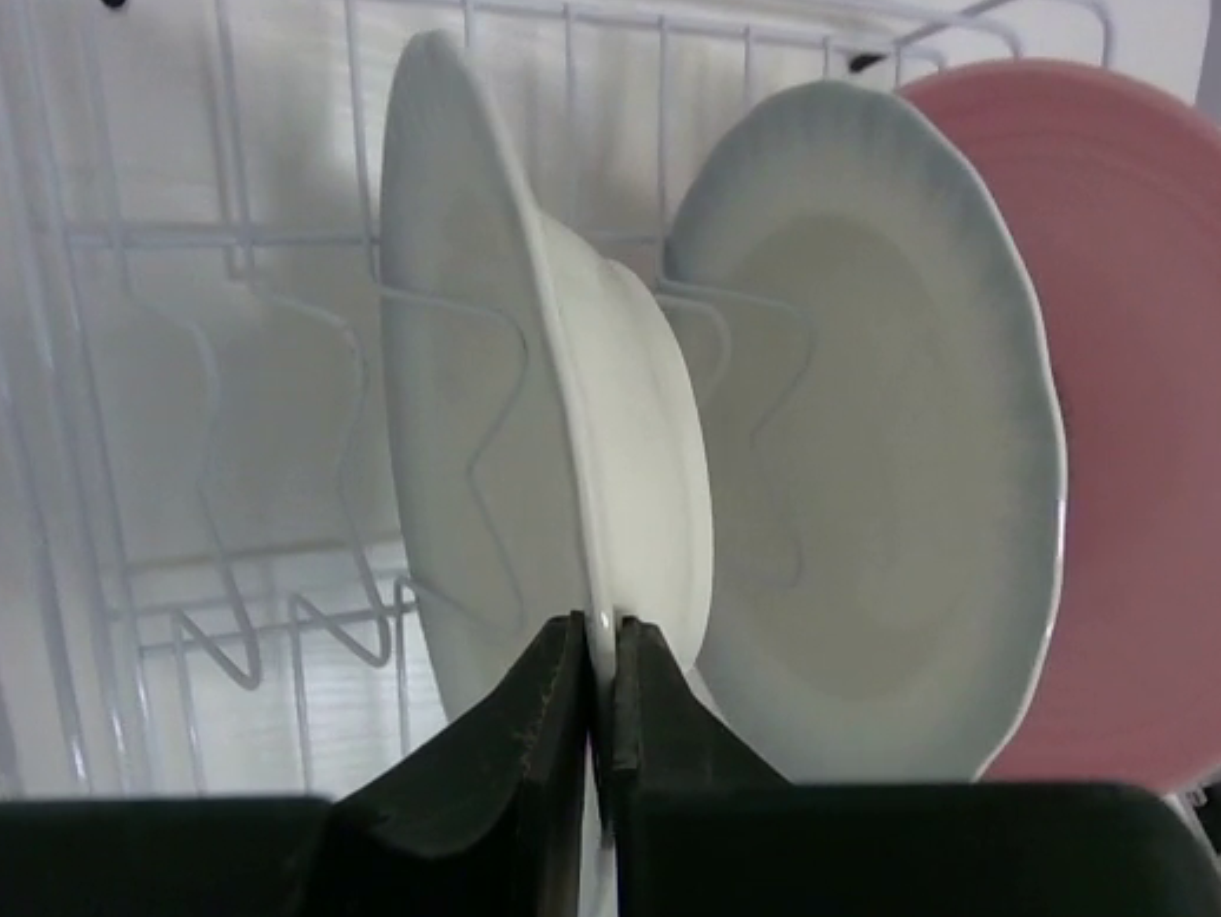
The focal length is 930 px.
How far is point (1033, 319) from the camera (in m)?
0.158
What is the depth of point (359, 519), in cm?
29.0
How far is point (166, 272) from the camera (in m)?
0.246
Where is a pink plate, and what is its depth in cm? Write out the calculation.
Location: (1198, 319)
Opposite edges: (1116, 76), (1205, 773)
Span in pixels = sqrt((1205 - 1116)^2 + (773 - 76)^2) = 703 px
True span: about 15.5 cm
Depth = focal length * true span / span in pixels = 930 * 15.5 / 703 = 20.5 cm
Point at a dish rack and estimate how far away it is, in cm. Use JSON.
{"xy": [142, 541], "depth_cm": 26.3}
